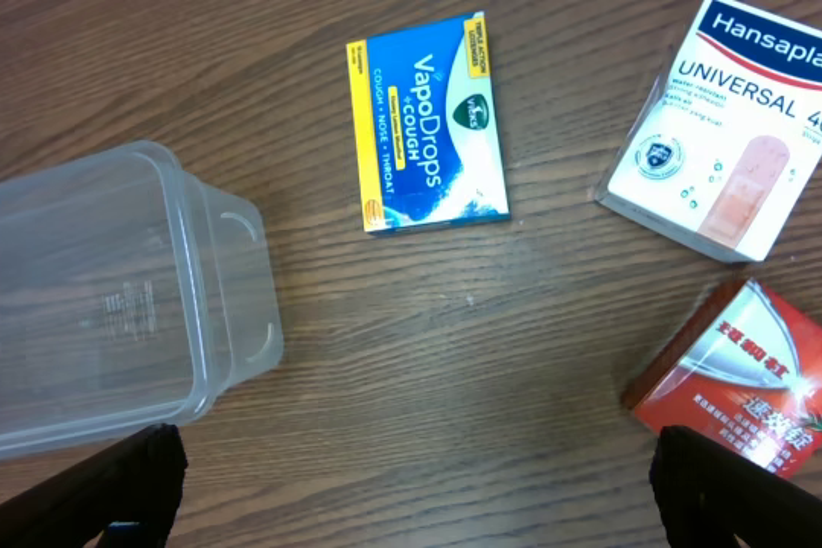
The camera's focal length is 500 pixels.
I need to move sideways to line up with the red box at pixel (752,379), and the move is sixteen centimetres right.
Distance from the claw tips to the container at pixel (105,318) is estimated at thirty-three centimetres.
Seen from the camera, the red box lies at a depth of twenty-three centimetres.
